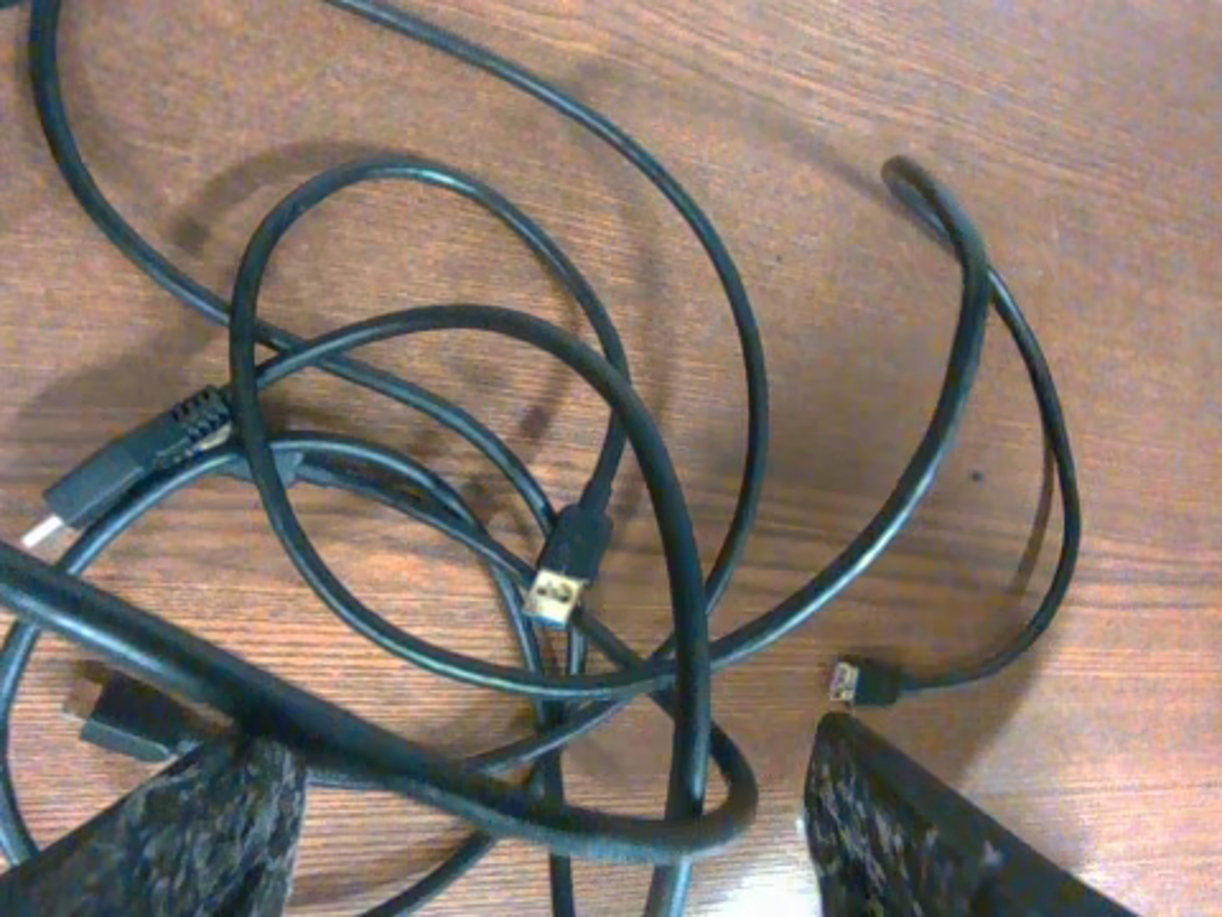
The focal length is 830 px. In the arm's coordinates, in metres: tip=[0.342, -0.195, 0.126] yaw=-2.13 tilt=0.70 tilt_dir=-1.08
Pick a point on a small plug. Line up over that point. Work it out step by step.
Small plug: at (579, 538)
Spot straight below the gripper: (379, 655)
Gap right in the image ≈ 0.052 m
Gap up in the image ≈ 0.030 m
Image right, in the arm's axes = (cos(yaw), sin(yaw)) = (cos(-2.13), sin(-2.13)) = (-0.531, -0.848)
Image up, in the arm's axes = (-sin(yaw), cos(yaw)) = (0.848, -0.531)
Move = gap right × image right + gap up × image up = 0.052 × (-0.531, -0.848) + 0.030 × (0.848, -0.531) = (-0.002, -0.060) m
Goal = tip + move = (0.342, -0.195) + (-0.002, -0.060) = (0.340, -0.255) m
Distance to move = √((-0.002)² + (-0.060)²) = 0.060 m
Lined up before the move (within 0.02 m)? 0.060 ≥ 0.02, so no
